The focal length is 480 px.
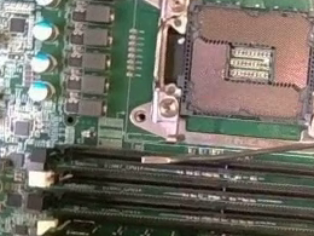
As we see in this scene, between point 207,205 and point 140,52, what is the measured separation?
75 millimetres

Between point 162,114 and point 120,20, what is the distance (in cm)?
4.7

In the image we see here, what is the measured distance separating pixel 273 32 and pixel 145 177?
3.43 inches

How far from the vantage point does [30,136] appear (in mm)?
226

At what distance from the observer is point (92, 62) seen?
0.215 meters

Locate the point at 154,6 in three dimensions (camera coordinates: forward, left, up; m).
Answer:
(0.216, 0.000, 0.049)

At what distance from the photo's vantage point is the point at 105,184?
21.8cm

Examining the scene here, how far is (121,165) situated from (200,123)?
0.041 m

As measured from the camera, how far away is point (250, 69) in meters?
0.213

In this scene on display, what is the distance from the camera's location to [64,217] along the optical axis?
0.216 meters

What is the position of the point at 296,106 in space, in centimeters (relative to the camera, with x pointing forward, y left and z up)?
(20.9, -6.3, 0.5)

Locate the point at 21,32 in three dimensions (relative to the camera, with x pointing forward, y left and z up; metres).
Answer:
(0.224, 0.060, 0.038)

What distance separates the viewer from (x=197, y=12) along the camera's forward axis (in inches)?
8.39

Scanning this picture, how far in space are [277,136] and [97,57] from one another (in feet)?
0.286

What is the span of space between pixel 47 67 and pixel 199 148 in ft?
0.248

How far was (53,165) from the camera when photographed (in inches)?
8.53

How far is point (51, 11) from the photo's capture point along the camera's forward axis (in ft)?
0.732

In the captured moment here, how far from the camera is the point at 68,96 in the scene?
0.223 m
